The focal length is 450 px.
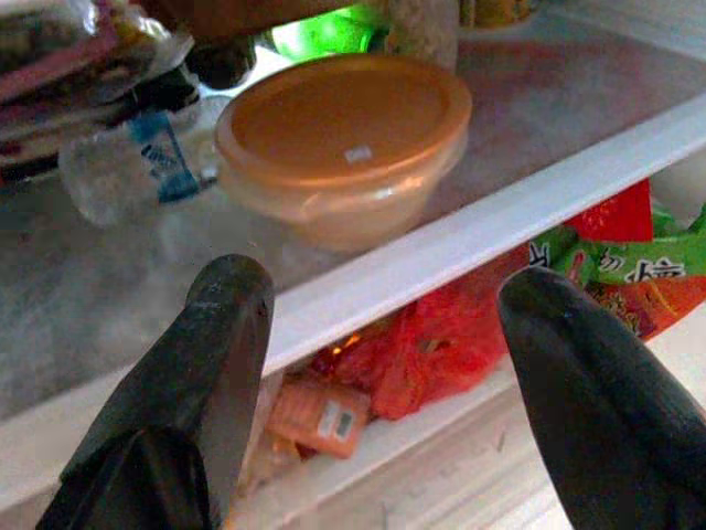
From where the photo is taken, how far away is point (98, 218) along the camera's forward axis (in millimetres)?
242

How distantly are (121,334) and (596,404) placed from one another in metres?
0.209

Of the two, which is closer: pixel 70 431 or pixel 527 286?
pixel 527 286

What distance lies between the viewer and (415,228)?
0.232 metres

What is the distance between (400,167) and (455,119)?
42mm

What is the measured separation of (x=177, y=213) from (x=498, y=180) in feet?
0.599

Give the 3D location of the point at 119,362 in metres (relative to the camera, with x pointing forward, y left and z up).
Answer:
(0.202, 0.107, -0.048)

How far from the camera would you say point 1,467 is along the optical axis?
156 mm

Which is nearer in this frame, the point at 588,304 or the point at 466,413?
the point at 588,304

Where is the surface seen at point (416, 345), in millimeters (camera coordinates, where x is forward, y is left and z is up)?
(363, -50, -70)

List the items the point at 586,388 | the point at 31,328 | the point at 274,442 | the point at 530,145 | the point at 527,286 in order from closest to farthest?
the point at 586,388 < the point at 527,286 < the point at 31,328 < the point at 530,145 < the point at 274,442

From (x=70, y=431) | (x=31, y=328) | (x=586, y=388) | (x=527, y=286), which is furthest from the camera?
(x=31, y=328)

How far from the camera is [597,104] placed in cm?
29.8

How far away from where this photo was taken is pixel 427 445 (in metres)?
0.413

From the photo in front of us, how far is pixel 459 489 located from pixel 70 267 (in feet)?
1.808

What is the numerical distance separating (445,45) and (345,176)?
221mm

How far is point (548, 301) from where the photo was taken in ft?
0.283

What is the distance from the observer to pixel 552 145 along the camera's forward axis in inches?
10.61

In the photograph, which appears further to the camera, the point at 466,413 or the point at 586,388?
the point at 466,413

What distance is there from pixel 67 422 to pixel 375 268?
0.468ft

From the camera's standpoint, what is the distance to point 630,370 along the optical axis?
64 mm

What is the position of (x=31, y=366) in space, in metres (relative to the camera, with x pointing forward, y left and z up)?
(0.204, 0.149, -0.050)

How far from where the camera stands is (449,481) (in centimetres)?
59.8
